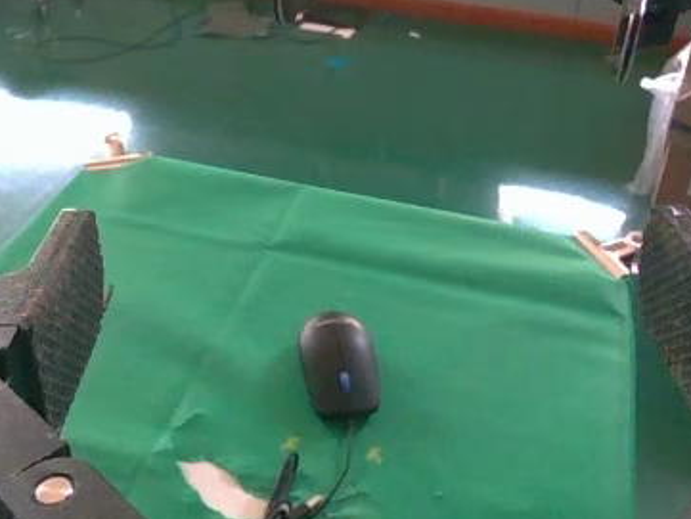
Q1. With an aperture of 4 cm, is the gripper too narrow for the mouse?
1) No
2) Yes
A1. 2)

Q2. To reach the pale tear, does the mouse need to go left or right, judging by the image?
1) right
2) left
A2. 2)

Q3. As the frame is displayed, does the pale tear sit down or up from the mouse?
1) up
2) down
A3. 2)

